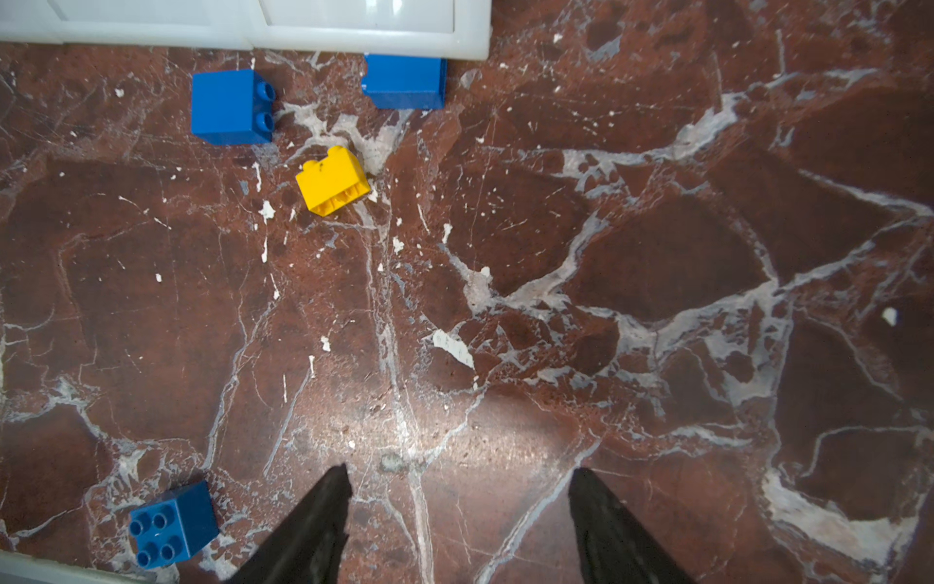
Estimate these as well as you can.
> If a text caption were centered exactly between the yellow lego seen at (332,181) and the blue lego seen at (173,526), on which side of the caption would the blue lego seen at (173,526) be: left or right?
left
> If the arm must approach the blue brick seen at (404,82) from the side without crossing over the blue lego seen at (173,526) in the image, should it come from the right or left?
right
